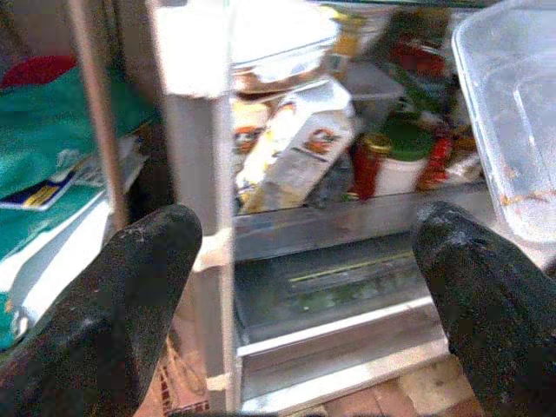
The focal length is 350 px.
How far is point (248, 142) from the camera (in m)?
0.44
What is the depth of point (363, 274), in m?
0.53
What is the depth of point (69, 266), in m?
0.39
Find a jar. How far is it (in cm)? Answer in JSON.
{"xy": [373, 148], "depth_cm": 43.7}
